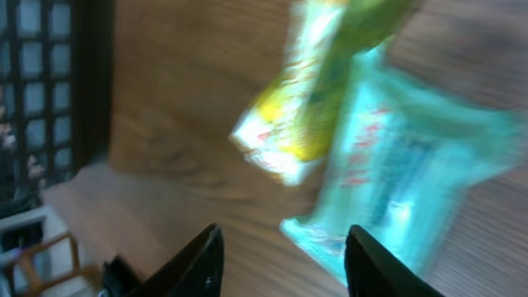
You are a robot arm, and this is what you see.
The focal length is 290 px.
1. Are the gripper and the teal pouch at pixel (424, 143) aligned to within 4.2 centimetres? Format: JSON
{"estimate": false}
